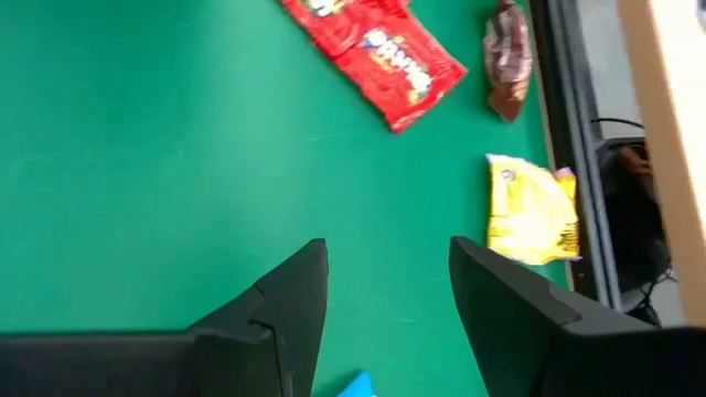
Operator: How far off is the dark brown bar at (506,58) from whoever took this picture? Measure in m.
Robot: 0.249 m.
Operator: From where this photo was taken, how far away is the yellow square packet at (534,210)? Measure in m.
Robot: 0.244 m.
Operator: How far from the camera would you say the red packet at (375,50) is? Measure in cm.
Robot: 23.3 cm.
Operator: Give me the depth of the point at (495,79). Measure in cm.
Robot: 25.1 cm.
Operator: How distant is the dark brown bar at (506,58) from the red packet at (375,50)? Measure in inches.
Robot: 3.7 in.
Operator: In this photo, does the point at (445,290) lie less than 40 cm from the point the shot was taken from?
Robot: Yes.
